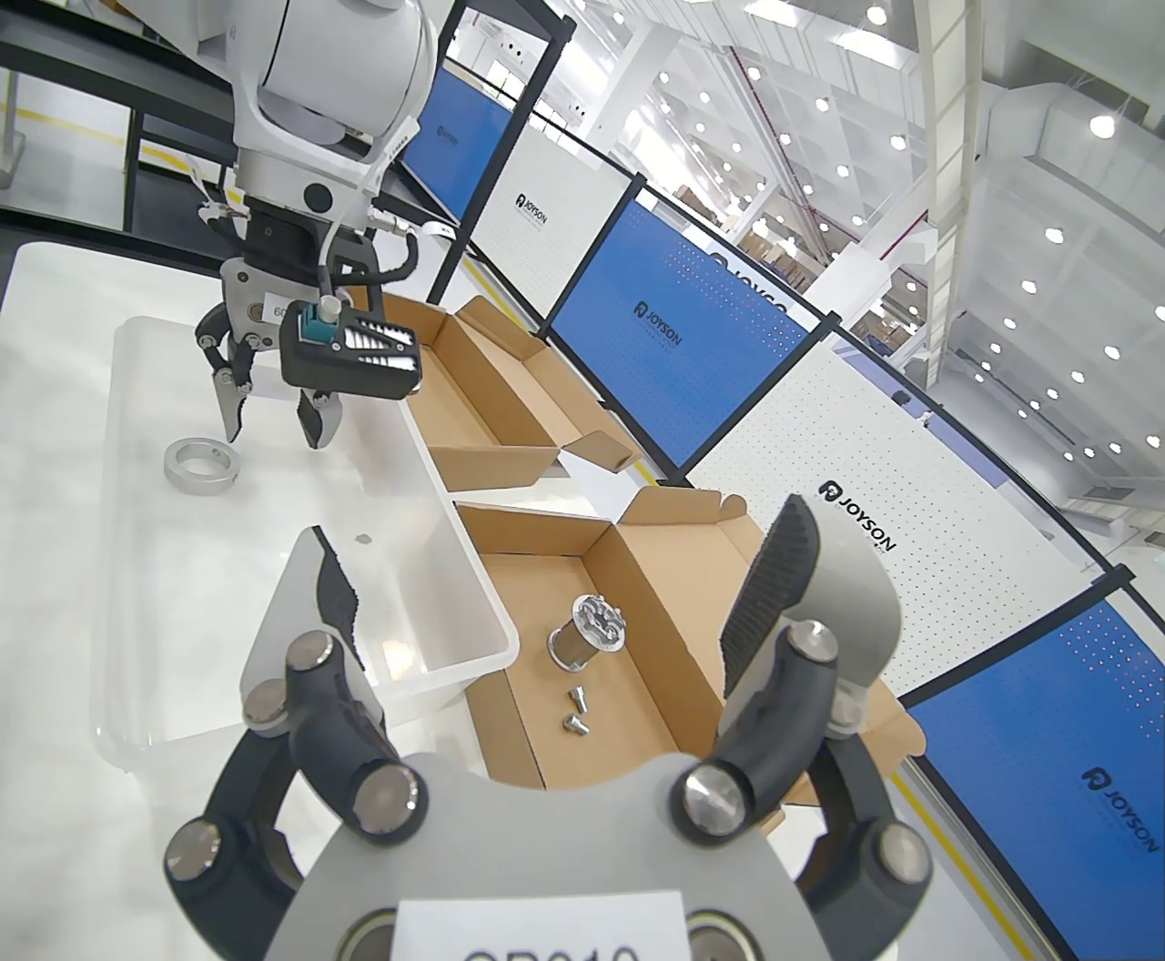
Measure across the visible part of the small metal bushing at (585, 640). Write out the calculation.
Physical size ≈ 6.8 cm
Endpoints: (564, 670), (611, 606)
Apparent size = sqrt((611 - 564)^2 + (670 - 606)^2) = 79 px
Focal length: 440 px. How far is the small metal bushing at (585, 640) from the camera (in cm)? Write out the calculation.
Distance from the camera = focal length * physical size / apparent size = 440 * 6.8 / 79 = 37.9 cm
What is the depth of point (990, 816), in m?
1.410
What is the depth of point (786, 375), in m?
2.136
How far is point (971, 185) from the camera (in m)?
3.638
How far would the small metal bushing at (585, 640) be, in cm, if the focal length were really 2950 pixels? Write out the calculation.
Distance from the camera = focal length * physical size / apparent size = 2950 * 6.8 / 79 = 253.9 cm
